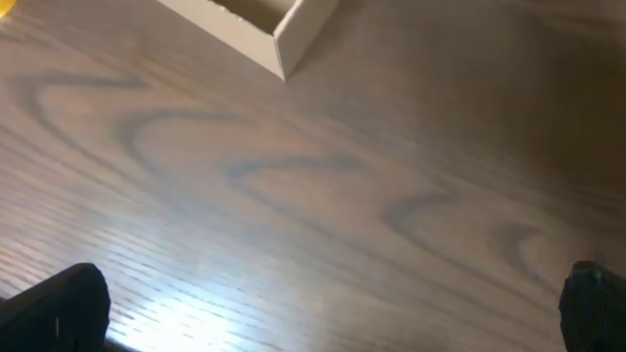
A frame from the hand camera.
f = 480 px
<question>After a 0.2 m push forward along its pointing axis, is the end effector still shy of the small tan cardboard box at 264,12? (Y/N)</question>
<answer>Y</answer>
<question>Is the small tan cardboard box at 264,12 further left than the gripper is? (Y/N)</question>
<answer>Y</answer>
